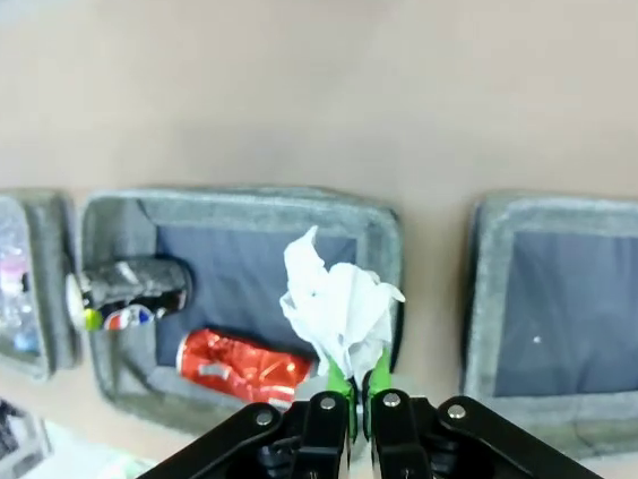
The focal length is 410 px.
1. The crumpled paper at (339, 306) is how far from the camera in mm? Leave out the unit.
131
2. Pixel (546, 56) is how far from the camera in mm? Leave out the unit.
317
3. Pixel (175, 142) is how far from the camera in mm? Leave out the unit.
398
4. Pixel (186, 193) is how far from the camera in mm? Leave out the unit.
318
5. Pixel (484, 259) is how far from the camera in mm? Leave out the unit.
266
